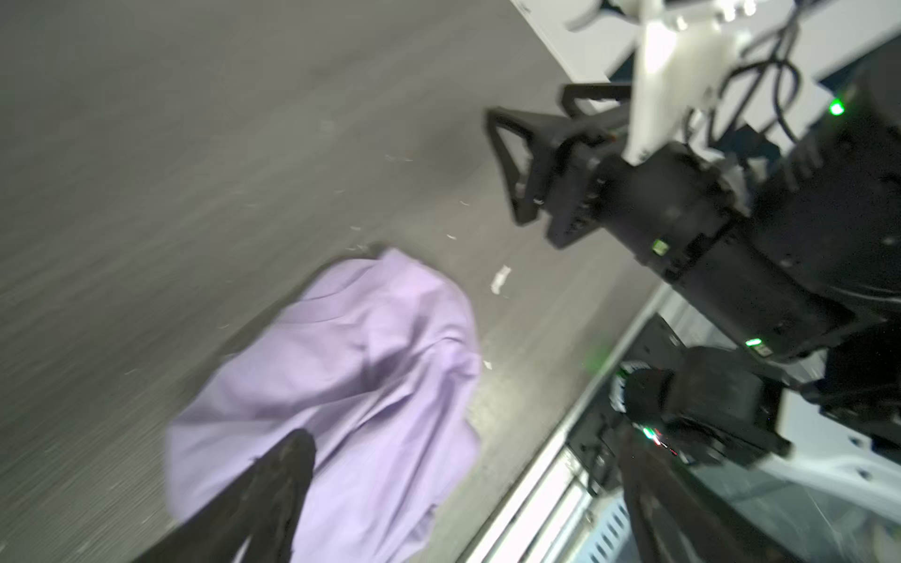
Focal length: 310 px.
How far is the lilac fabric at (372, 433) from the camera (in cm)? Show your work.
Physical size ≈ 21.6 cm
Opposite edges: (234, 354), (458, 483)
Apparent size = √((458 - 234)² + (483 - 354)²) = 258 px
Depth = focal length × physical size / apparent size = 310 × 21.6 / 258 = 26.0 cm
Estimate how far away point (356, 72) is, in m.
0.36
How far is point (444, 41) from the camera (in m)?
0.41
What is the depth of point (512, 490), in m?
0.32
